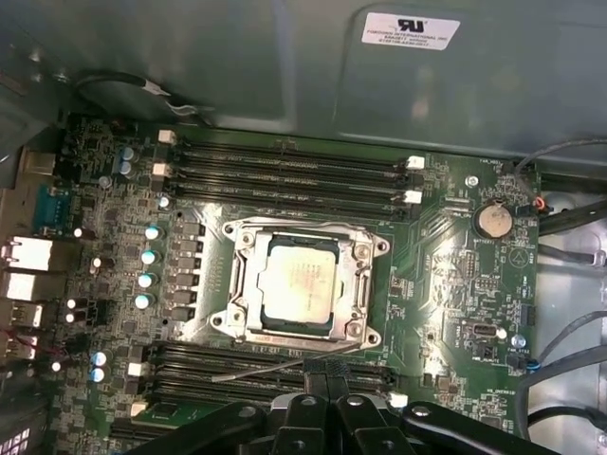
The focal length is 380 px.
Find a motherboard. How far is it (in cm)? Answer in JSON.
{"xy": [239, 251], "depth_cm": 23.0}
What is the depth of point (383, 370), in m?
0.222
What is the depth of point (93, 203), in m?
0.236
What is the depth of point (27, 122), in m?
0.181
